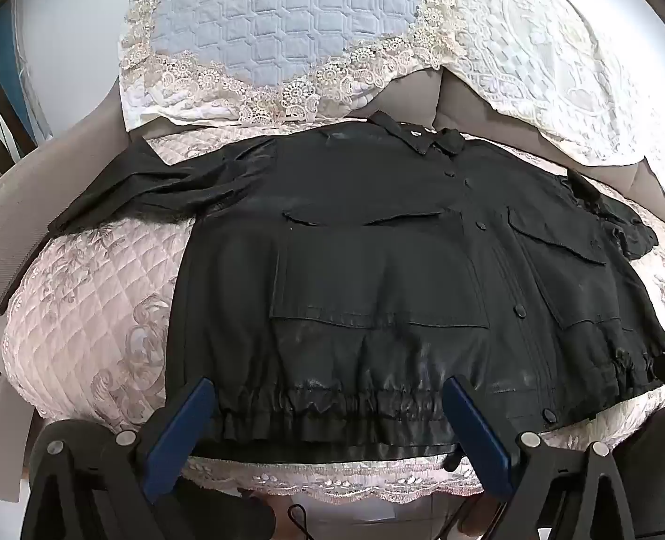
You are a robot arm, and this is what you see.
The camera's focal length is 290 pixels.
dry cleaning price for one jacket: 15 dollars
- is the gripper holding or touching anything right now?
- it doesn't look like it's holding anything, the jaws are open.
- Is it the case that point 189,374 is closer to the camera than point 145,180? Write 1 for yes and 0 for no.
- 1
- For this image, determine the depth of the quilted pink cushion located at 82,301. I need it in inches.
- About 8.3 inches
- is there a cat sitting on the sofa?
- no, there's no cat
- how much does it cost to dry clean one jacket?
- it costs 15 dollars.
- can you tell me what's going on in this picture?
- a black button-front jacket is spread out on a sofa with a quilted pink cover and lacy white throws, with two dark gripper jaws with blue pads in the foreground.
- Say which is nearer to the lens: the black button-front jacket located at 378,264 or point 425,70.
- The black button-front jacket located at 378,264
